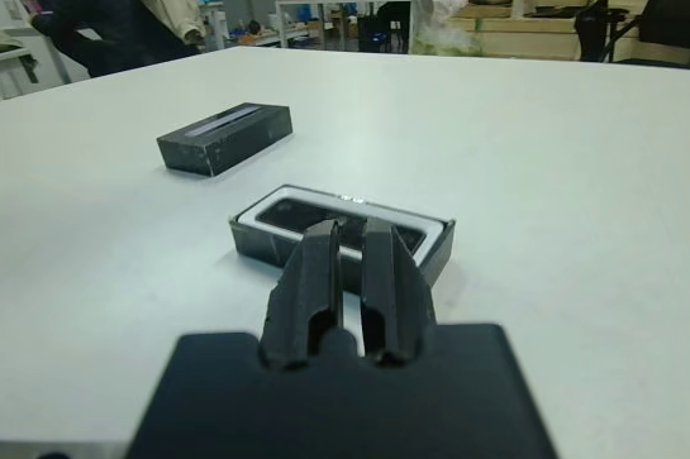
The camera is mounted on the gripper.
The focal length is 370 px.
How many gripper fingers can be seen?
Two.
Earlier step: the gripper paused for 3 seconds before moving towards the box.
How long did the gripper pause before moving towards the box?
It paused for 3 seconds.
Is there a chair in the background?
Yes, there is.
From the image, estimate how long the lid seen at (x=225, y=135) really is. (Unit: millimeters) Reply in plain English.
The span of the lid seen at (x=225, y=135) along its longest direction is 123 millimetres.
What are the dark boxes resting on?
They are resting on a plain white tabletop.
